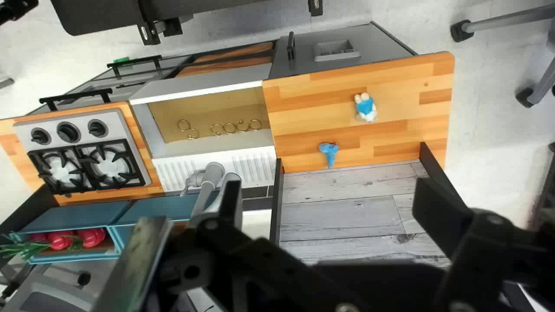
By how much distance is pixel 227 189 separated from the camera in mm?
144

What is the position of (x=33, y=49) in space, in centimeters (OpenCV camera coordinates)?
(-98.9, -43.6, 129.2)

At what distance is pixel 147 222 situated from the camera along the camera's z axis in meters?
0.112

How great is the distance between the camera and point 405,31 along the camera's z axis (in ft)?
3.616

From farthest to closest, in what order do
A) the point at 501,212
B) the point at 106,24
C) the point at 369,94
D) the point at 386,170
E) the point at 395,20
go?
the point at 501,212, the point at 395,20, the point at 386,170, the point at 369,94, the point at 106,24

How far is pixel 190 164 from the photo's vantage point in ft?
2.727

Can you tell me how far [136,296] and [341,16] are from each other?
3.815 ft

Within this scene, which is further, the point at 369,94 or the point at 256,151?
the point at 256,151

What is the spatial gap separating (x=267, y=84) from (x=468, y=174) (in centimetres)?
113.1

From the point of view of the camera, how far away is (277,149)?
0.741m

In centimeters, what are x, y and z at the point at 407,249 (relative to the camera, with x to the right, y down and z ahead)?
(21.0, 15.0, 51.0)

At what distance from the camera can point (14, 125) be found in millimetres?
793

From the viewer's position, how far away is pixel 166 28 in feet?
1.822

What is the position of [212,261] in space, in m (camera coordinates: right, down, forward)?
(-0.022, 0.036, 0.110)

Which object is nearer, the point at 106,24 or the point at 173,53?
the point at 106,24

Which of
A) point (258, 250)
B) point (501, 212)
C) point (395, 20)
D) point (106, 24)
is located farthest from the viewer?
point (501, 212)

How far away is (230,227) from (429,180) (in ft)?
0.320

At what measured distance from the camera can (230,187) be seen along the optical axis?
14.6 cm

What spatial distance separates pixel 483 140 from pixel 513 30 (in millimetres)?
426

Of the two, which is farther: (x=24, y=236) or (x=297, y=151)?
(x=24, y=236)

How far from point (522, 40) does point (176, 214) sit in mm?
1256

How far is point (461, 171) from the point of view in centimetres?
137.5

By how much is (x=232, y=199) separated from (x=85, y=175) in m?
0.865
